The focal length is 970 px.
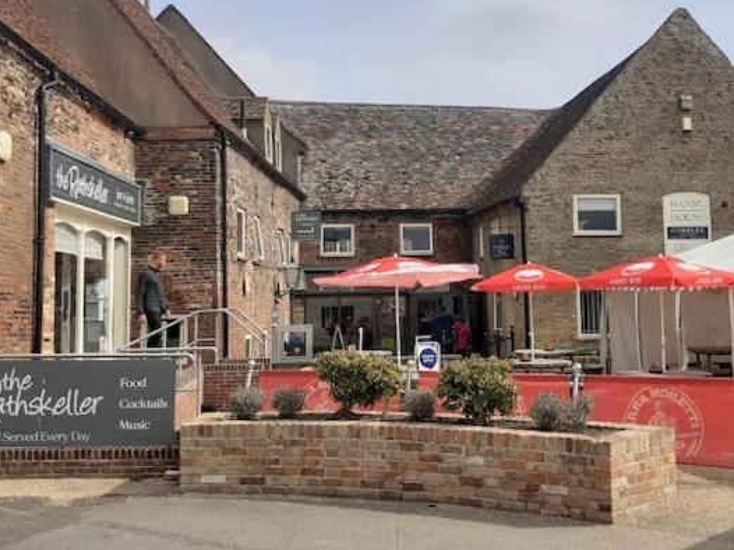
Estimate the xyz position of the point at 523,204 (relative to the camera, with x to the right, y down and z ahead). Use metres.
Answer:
(4.21, -1.89, 25.66)

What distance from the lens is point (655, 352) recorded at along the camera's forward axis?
1909cm

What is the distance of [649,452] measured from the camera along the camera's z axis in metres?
8.14

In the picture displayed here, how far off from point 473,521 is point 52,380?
4.72m

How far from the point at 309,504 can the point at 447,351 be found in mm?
23539

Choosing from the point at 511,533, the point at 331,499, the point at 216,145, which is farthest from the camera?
the point at 216,145

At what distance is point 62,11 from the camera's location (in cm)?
1722

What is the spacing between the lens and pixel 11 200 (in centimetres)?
1171

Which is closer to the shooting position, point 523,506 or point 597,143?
point 523,506

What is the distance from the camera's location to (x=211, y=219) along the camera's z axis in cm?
1710

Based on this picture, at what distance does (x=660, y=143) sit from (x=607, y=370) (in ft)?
28.8

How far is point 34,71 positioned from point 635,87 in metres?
18.0

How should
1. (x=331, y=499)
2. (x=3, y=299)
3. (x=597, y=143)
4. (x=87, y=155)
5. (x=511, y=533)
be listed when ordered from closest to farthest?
(x=511, y=533) → (x=331, y=499) → (x=3, y=299) → (x=87, y=155) → (x=597, y=143)

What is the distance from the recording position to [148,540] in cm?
738

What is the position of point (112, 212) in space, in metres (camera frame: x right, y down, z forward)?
(-3.93, -0.98, 15.22)

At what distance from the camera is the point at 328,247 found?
33.1 m

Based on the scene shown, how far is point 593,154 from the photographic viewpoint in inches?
1010

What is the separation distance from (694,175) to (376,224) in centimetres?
1141

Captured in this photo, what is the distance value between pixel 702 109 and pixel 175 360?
2017 centimetres

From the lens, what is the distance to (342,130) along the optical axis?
121ft

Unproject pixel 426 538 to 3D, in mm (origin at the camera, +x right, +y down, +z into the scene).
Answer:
(445, 1933, 7299)

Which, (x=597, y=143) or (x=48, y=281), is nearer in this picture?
(x=48, y=281)

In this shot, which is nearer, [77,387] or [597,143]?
[77,387]
